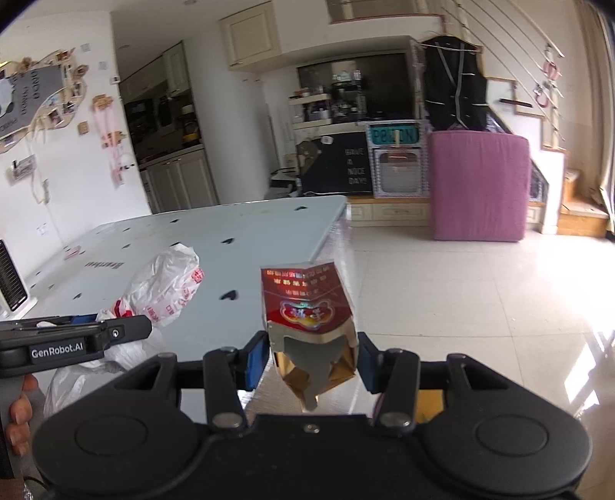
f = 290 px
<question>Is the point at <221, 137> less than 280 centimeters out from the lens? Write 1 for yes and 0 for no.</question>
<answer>1</answer>
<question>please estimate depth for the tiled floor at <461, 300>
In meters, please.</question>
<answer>The depth is 1.345 meters.</answer>
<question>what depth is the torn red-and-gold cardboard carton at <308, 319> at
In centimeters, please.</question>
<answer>Close to 12.5 centimeters.</answer>
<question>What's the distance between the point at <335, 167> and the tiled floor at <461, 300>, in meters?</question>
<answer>The distance is about 1.384 meters.</answer>
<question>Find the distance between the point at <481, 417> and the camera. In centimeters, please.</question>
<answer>Around 5.2 centimeters.</answer>
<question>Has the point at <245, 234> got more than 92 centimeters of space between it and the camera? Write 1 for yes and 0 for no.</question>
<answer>0</answer>
